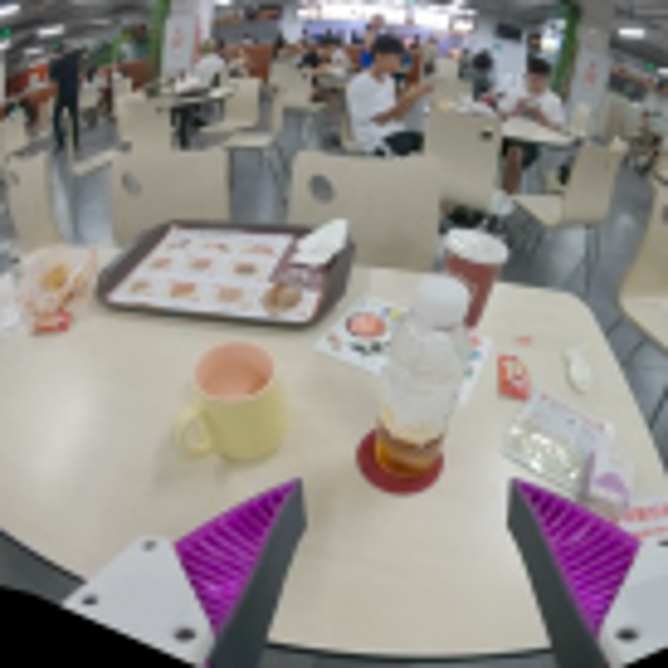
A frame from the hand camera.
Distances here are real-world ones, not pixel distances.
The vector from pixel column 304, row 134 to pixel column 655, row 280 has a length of 384 centimeters.
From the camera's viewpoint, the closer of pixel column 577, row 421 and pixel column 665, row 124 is pixel column 577, row 421.
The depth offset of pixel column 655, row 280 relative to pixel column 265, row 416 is 85 centimeters.
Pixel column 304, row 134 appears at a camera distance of 420 centimeters.
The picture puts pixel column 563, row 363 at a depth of 55 centimeters.
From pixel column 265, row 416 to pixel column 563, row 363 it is 42 centimeters.
